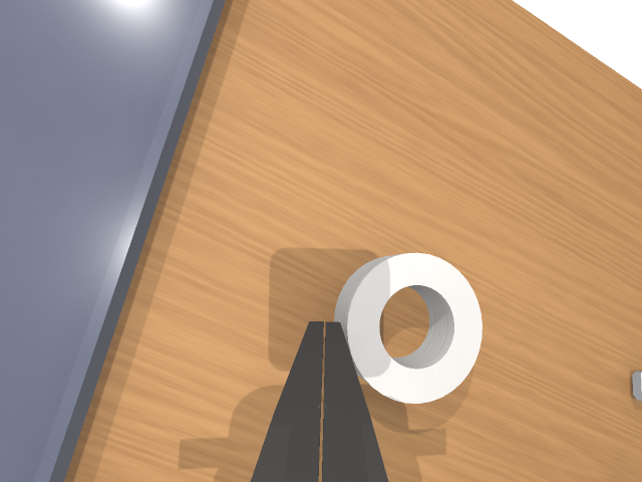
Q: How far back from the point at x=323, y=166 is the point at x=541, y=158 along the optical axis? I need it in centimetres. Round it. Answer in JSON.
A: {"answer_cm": 3}
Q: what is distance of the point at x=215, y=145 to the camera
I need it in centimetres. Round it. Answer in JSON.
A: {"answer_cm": 14}
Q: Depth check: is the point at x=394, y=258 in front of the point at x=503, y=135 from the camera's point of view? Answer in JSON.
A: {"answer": true}
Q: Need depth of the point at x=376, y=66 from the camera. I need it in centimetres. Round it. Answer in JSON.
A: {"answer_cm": 16}
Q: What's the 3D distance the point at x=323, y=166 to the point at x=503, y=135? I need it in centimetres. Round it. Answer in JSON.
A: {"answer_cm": 10}
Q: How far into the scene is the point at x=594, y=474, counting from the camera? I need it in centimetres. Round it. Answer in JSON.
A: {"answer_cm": 17}
